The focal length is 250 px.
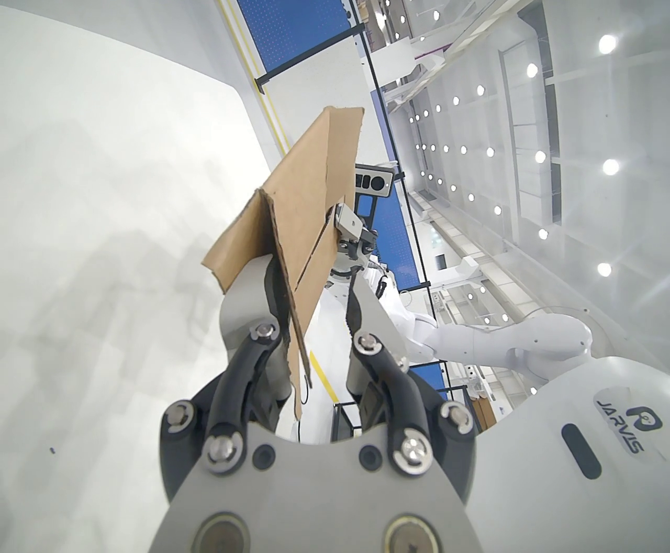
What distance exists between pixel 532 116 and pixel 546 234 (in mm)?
1926

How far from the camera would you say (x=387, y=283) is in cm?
36.9

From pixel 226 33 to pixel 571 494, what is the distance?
11.182 feet

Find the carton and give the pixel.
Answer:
[308,209]

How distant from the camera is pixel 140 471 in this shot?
18.8 centimetres

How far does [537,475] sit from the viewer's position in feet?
0.974

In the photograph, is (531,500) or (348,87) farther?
(348,87)

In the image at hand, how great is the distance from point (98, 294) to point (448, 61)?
20.828ft

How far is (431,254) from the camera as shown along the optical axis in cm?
599.4

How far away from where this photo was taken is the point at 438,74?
16.145 ft

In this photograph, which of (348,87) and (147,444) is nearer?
(147,444)

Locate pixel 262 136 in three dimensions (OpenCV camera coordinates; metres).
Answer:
(-0.558, -1.397, 2.388)

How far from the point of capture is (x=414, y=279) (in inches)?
130.84

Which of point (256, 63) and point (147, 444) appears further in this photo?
point (256, 63)

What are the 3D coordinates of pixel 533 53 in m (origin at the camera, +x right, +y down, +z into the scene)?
(3.039, -3.244, 3.166)

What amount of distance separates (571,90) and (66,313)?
5114 mm

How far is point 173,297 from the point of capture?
0.267m

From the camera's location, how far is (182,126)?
34.6 centimetres
